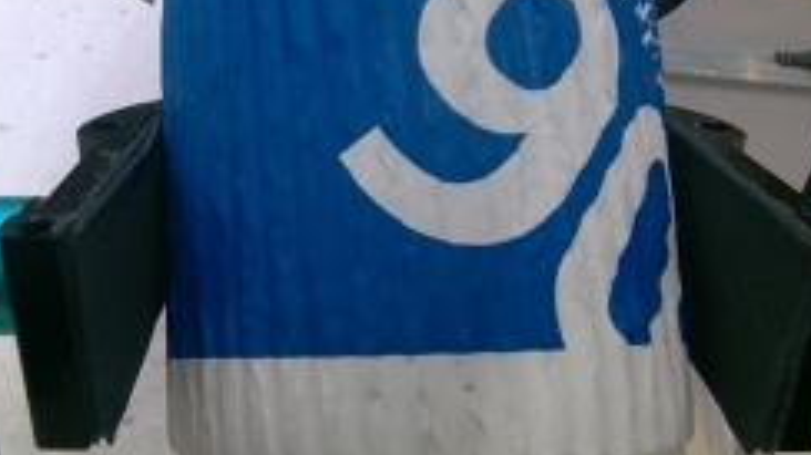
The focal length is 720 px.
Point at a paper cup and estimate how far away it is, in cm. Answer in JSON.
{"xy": [423, 157], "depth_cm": 6.8}
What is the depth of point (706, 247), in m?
0.084
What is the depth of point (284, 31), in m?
0.072
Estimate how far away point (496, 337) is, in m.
0.066
